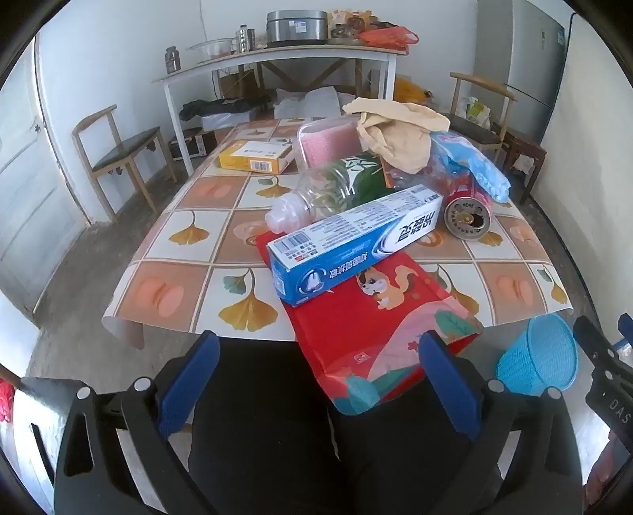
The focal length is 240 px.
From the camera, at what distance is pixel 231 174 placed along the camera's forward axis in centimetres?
37.2

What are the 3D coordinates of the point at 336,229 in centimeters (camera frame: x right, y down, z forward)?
(1.6, -2.9, 19.1)

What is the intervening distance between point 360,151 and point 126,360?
3.084ft

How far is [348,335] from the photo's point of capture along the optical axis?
17.8cm

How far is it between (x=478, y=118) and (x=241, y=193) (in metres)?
1.896

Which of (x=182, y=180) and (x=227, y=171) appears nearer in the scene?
(x=227, y=171)

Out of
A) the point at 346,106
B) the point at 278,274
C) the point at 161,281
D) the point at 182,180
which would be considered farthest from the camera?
the point at 182,180

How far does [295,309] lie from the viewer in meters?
0.196

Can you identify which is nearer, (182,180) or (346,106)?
(346,106)

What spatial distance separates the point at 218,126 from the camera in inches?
43.59

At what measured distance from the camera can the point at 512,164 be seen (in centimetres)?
97.6

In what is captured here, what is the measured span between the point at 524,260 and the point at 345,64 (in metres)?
2.032

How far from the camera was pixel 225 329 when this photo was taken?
192mm

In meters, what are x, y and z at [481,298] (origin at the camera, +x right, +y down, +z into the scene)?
(0.168, 0.032, 0.205)

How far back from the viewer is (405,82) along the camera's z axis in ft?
4.901

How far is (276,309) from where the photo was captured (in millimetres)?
206

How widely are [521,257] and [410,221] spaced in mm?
186

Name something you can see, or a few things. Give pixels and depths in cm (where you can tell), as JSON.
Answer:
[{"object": "blue basket", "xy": [538, 356]}, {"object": "white side table", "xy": [278, 54]}, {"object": "clear plastic bottle", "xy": [316, 197]}, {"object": "blue wrapper", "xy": [482, 166], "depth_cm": 21.2}, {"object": "yellow box", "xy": [257, 157], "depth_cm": 34.9}, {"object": "beige cloth", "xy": [400, 131], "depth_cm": 25.2}]
